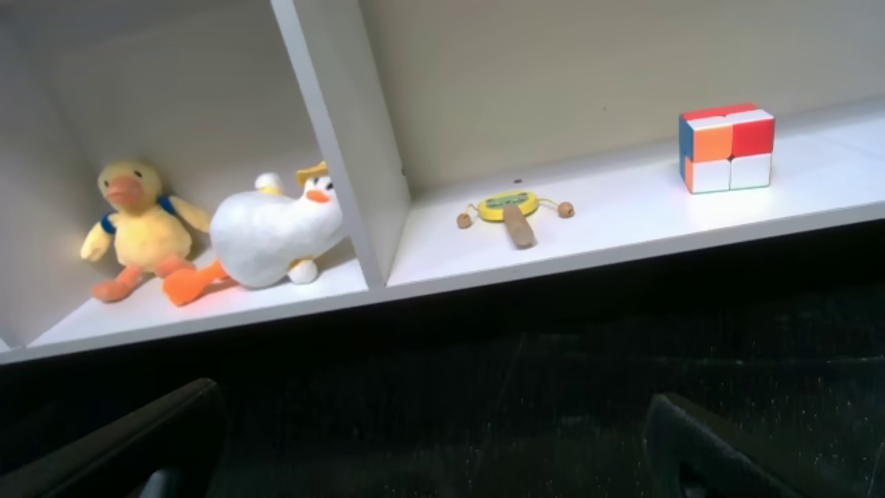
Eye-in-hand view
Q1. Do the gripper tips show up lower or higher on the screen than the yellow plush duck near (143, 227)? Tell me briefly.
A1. In the image, the gripper tips appear lower than the yellow plush duck near (143, 227).

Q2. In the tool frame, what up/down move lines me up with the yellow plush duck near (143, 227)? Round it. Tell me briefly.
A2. The gripper should go 4in down.

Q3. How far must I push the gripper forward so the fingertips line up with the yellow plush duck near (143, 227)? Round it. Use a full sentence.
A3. For the fingertips to be even with the yellow plush duck near (143, 227), the arm must advance 12in.

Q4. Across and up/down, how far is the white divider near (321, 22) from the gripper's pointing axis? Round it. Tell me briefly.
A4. The gripper should go 3in left and 3in up.

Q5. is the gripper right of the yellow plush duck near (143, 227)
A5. yes

